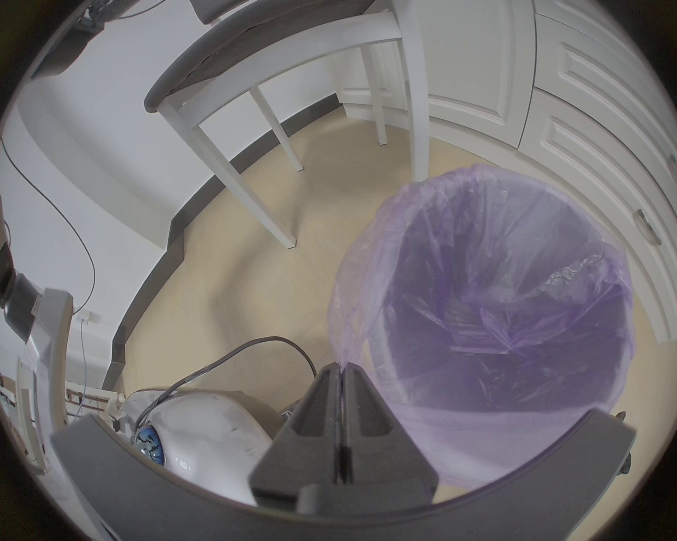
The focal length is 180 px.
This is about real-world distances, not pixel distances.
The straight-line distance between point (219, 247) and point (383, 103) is 83.4 centimeters.
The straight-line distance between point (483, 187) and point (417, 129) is 18.1 centimeters.
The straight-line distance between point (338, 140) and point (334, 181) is 29.7 centimeters.
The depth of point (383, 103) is 54.1 centimeters.
